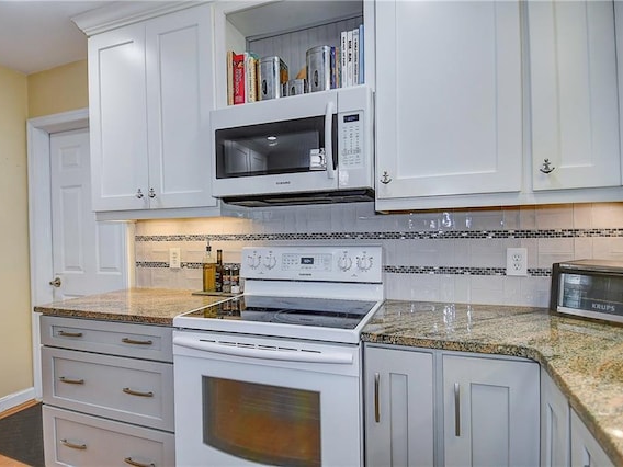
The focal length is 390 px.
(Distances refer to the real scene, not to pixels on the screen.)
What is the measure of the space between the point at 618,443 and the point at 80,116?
10.2ft

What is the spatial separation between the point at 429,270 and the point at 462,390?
0.68m

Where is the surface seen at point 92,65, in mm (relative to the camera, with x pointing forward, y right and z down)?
(2085, -1177, -905)

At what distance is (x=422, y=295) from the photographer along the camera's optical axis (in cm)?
183

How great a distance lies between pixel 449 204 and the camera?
150 centimetres

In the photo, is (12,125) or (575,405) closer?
(575,405)

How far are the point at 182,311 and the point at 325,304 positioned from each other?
62 centimetres

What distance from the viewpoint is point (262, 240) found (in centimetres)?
212

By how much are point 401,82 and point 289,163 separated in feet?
1.82

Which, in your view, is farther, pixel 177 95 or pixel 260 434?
pixel 177 95

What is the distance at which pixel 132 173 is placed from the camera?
6.61 ft

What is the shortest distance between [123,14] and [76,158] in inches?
49.2

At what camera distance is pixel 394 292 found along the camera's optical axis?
73.9 inches

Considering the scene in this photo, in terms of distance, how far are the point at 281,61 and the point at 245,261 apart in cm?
100

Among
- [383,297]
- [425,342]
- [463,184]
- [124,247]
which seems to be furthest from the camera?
[124,247]

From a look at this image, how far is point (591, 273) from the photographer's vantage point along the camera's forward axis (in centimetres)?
138

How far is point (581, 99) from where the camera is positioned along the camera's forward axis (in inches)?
52.7

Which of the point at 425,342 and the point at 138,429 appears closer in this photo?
the point at 425,342

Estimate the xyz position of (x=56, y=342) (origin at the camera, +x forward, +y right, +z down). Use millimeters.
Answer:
(1829, -1205, 516)

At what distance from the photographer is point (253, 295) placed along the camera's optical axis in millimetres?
1995

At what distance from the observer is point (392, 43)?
5.12 feet

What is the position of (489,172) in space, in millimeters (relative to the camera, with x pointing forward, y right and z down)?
(1439, 651, -222)

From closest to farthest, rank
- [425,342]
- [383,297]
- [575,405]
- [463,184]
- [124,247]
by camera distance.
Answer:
[575,405] < [425,342] < [463,184] < [383,297] < [124,247]
